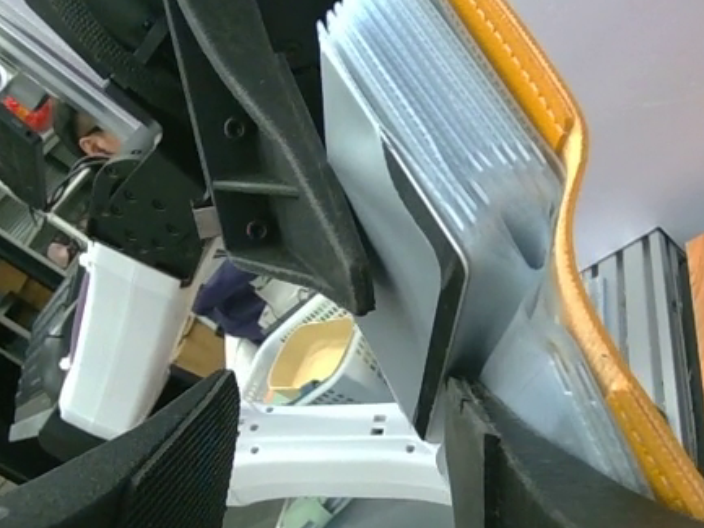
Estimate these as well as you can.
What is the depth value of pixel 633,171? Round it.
63 cm
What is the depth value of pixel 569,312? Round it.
11 cm
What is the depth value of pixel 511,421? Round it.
11 cm
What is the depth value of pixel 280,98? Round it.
17 cm
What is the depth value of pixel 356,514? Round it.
78 cm
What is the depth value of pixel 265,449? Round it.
46 cm
